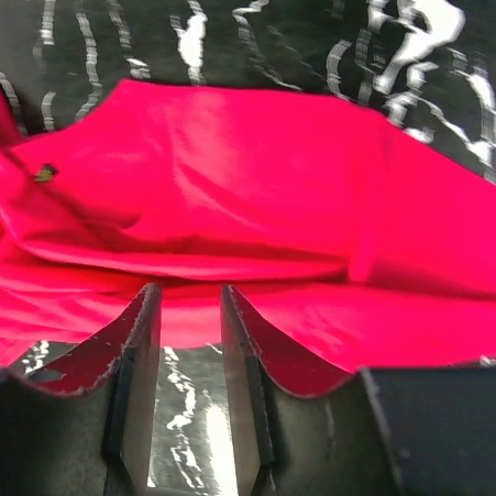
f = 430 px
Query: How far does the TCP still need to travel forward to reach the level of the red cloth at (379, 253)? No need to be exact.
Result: approximately 7 centimetres
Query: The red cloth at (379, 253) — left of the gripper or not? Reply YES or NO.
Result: NO
